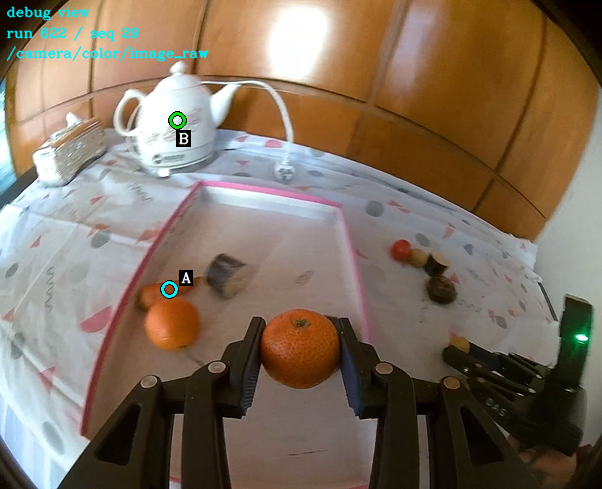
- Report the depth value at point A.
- I'd estimate 0.163 metres.
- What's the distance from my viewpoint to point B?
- Close to 0.265 metres.
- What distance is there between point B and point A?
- I get 0.268 metres.
